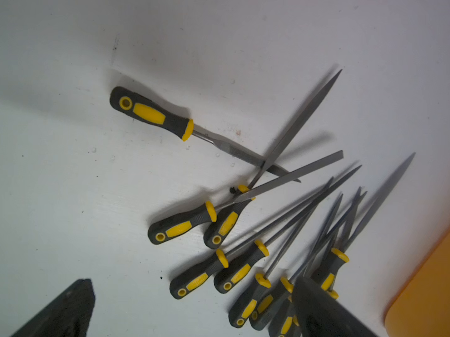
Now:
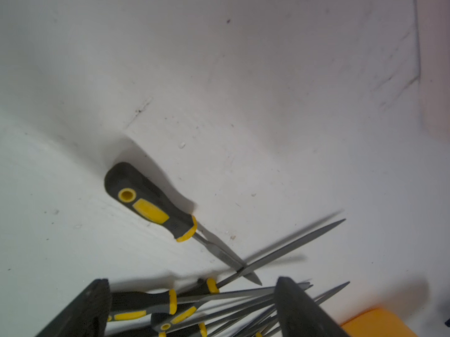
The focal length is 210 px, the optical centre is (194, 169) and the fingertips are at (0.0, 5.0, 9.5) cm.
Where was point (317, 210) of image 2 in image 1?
[307, 76]
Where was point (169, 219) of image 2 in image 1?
[166, 118]
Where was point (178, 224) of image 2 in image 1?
[176, 123]
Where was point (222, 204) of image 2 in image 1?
[211, 101]
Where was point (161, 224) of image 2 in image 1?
[162, 126]
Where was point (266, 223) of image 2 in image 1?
[261, 106]
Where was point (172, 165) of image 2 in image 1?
[154, 80]
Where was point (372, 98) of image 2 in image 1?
out of view
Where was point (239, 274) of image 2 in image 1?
[263, 169]
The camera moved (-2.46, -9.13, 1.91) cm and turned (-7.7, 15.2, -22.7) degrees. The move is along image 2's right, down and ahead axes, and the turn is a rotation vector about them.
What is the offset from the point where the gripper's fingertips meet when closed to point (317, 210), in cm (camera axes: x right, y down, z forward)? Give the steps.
In image 1: (307, 76)
Lens distortion: small
Without the rotation = (307, 76) rotated by (7.7, -15.2, 22.7) degrees = (277, 93)
Shift in y = 93 − 210 = -117 px
Pixels from centre = 93 − 169 = -76 px
Depth = (focal length × move down − pixels from centre × move ahead) / shift = (210 × (-9.13) − (-76) × 1.91) / (-117) = (-1917.3 − (-145.16)) / (-117) = -1772.14 / (-117) = 15.1 cm
Right of the camera ≈ 8.9 cm
Down from the camera ≈ 2.8 cm
From the fingertips = (right, down, depth) − fingertips = (8.9, 2.8, 15.1) − (0.0, 5.0, 9.5) = (8.9, -2.2, 5.6) cm
Between the fingers? no
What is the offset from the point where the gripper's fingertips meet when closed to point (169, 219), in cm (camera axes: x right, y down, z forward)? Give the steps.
In image 1: (166, 118)
Lens distortion: small
Without the rotation = (166, 118) rotated by (7.7, -15.2, 22.7) degrees = (136, 64)
Shift in y = 64 − 219 = -155 px
Pixels from centre = 64 − 169 = -105 px
Depth = (focal length × move down − pixels from centre × move ahead) / shift = (210 × (-9.13) − (-105) × 1.91) / (-155) = (-1917.3 − (-200.55)) / (-155) = -1716.75 / (-155) = 11.1 cm
Right of the camera = (x − centre x) × depth / focal length = (169 − 194) × 11.1 / 210 = -1.3 cm
Down from the camera = (y − centre y) × depth / focal length = (219 − 169) × 11.1 / 210 = 2.6 cm
From the fingertips = (right, down, depth) − fingertips = (-1.3, 2.6, 11.1) − (0.0, 5.0, 9.5) = (-1.3, -2.4, 1.6) cm
Between the fingers? no
